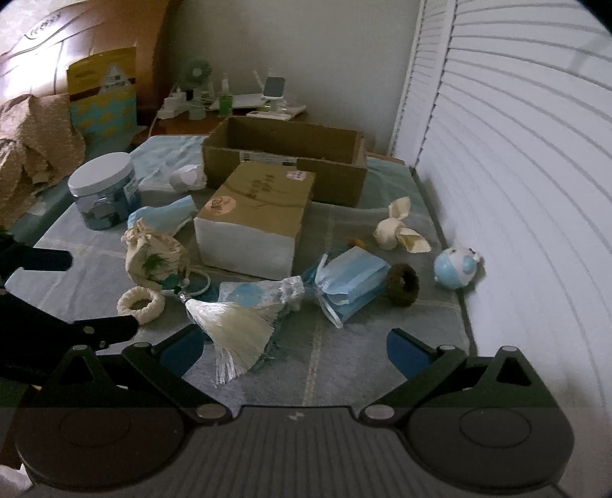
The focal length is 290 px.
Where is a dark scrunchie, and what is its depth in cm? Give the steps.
Pixel: (402, 284)
Endpoints: (401, 307), (403, 262)
Span in pixels = √((403 − 401)² + (307 − 262)²) = 45 px
Actual span ≈ 4.3 cm
Depth = focal length × actual span ÷ span in pixels = 290 × 4.3 ÷ 45 = 27.7 cm
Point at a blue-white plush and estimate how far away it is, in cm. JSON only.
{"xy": [457, 266], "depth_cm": 26.2}
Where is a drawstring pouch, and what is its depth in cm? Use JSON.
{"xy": [153, 259], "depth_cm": 23.8}
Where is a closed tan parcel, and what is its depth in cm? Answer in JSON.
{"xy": [256, 218], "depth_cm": 25.2}
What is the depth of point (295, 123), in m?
0.43
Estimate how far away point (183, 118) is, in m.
0.82
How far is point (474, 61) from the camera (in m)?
0.28
